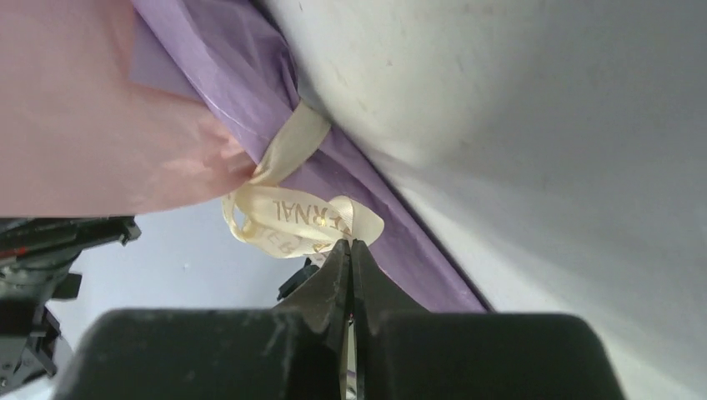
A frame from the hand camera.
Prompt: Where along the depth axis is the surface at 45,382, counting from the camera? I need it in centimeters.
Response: 33.5

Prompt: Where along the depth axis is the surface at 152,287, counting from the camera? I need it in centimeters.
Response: 73.1

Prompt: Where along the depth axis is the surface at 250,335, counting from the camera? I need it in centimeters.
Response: 3.1

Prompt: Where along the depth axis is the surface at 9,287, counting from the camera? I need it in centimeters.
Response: 28.3

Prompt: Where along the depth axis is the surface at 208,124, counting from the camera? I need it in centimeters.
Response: 17.3

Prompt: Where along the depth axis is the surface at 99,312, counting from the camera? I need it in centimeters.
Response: 70.5

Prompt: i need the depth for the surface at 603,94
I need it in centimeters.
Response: 5.4

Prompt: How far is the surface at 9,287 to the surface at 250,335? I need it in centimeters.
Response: 37.0

